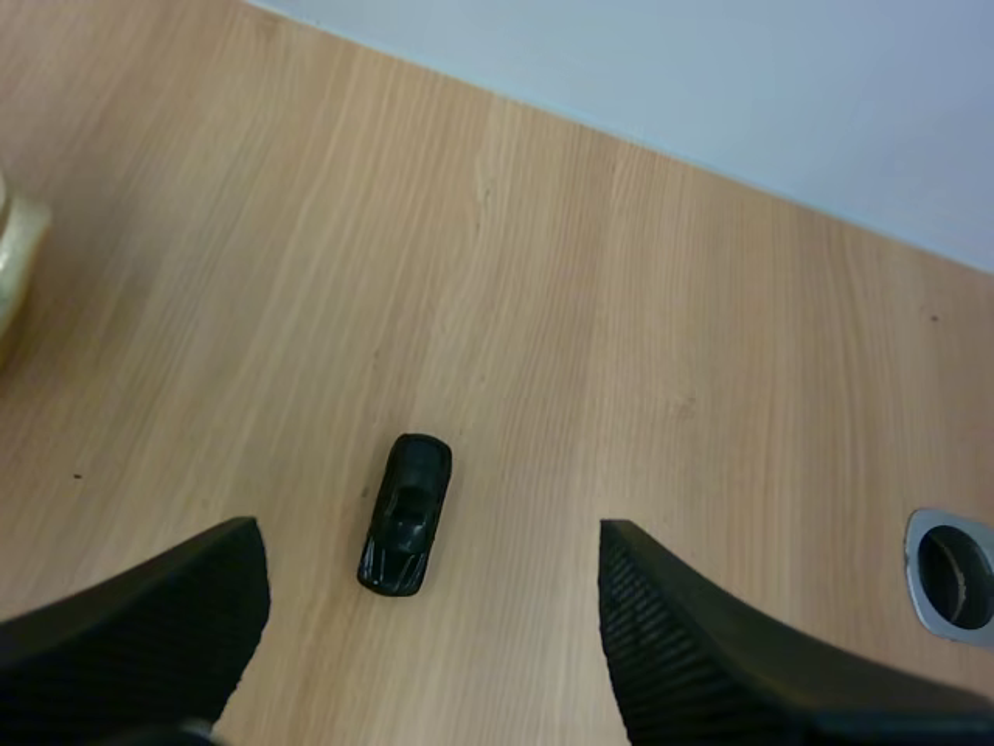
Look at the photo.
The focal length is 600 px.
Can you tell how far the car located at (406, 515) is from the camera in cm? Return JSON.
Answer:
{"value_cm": 24.8}
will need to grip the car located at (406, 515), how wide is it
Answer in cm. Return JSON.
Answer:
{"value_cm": 2.7}
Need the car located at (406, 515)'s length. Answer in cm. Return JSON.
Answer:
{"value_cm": 6.7}
